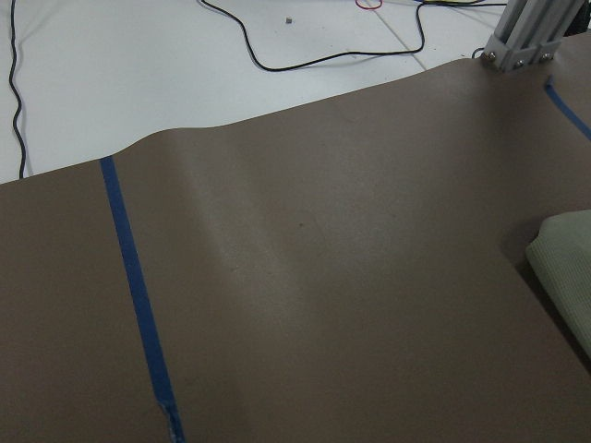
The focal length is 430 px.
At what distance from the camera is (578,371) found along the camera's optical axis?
0.877 feet

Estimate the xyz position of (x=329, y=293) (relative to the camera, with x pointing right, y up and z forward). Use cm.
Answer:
(2.2, -4.7, 28.9)

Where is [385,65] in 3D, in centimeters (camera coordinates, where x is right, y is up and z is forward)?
(12.3, 21.7, 58.9)

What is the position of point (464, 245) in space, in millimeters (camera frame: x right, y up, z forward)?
(124, -15, 314)

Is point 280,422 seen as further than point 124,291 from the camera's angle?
No

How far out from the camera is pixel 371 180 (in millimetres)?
343

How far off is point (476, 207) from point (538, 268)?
0.207ft

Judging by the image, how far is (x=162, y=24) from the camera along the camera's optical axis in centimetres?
61.2

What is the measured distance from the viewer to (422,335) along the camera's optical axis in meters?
0.276

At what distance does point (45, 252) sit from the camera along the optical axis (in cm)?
29.7

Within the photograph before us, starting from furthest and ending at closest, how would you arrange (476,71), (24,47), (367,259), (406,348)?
(24,47)
(476,71)
(367,259)
(406,348)

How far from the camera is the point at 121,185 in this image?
329 mm

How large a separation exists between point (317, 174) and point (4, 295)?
0.234 meters

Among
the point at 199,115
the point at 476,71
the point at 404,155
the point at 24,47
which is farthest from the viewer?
the point at 24,47

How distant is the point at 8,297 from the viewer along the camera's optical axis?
27.9 cm

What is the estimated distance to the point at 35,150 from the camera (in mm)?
479

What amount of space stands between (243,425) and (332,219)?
152 millimetres

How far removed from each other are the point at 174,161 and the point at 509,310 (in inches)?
10.61

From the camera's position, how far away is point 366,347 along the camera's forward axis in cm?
27.1

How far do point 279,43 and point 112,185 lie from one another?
371 mm

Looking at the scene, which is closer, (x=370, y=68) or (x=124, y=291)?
(x=124, y=291)

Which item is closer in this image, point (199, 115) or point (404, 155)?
point (404, 155)

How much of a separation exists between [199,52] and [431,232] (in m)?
0.425
